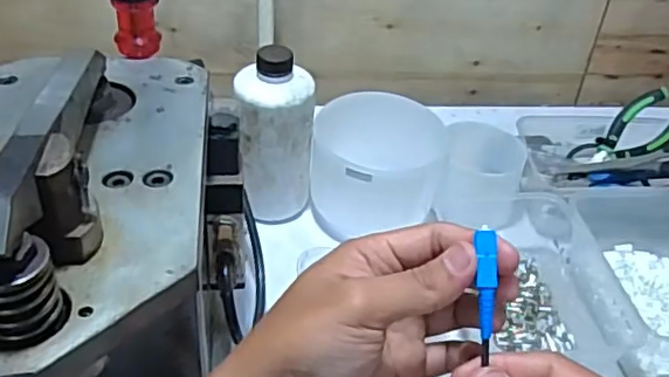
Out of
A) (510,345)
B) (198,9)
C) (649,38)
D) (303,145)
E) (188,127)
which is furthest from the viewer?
(649,38)

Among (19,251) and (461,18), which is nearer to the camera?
(19,251)

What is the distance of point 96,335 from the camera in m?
0.274

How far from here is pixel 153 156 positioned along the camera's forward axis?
14.51 inches

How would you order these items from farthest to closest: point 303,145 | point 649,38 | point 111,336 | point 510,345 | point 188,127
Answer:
point 649,38 > point 303,145 > point 510,345 > point 188,127 > point 111,336

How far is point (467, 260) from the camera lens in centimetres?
30.2

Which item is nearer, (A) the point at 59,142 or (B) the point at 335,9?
(A) the point at 59,142

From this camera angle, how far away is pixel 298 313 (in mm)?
305

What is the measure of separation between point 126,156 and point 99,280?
94 millimetres

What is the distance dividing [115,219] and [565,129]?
1.760 feet

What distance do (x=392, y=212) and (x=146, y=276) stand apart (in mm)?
351

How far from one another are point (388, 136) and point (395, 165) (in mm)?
29

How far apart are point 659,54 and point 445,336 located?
781 mm

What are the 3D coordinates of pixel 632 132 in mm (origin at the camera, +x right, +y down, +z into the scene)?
(304, -57, 703)

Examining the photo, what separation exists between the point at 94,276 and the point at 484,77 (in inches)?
30.28

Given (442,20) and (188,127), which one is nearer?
(188,127)

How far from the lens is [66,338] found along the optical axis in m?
0.270

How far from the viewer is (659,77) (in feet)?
3.265

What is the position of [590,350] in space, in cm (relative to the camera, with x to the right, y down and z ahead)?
(20.8, 13.2, 56.0)

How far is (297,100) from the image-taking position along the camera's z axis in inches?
22.79

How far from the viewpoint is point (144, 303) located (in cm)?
28.8

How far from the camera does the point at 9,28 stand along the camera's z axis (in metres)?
0.841

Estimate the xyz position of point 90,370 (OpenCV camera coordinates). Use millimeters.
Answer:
(-100, 75, 283)
